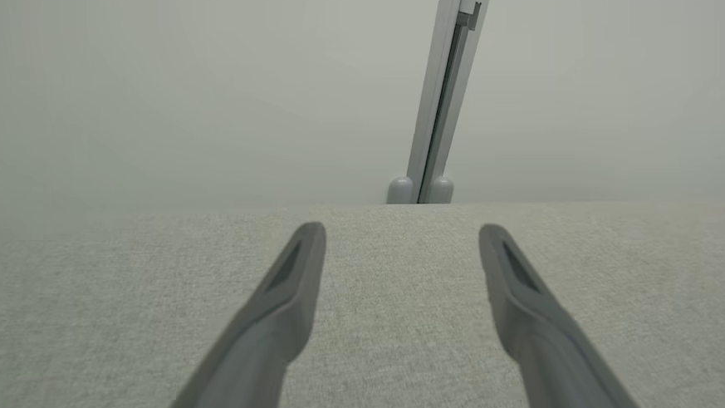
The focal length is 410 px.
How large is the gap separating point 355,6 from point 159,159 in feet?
1.039

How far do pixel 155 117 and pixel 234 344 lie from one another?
527 millimetres

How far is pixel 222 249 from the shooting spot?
0.878 ft

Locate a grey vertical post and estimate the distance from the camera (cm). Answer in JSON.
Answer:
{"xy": [448, 88], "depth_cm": 58.2}

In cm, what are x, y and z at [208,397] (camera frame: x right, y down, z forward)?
(-2.3, 2.9, 6.3)

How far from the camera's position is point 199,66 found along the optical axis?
0.506m

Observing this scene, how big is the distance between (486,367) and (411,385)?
40 millimetres

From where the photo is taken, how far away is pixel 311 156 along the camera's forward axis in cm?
58.9

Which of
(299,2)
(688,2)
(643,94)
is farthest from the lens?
(643,94)

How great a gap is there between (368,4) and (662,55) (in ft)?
1.565

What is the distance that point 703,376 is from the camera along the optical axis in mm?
191

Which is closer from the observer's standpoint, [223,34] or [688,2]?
[223,34]

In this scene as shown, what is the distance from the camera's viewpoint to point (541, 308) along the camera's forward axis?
0.073 m

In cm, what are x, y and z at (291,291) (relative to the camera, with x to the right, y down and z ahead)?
(-1.4, 1.7, 8.2)

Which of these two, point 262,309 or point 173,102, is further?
point 173,102

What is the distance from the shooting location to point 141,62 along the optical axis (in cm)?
49.3

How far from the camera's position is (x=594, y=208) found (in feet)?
1.204

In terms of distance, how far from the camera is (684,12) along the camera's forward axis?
0.553m
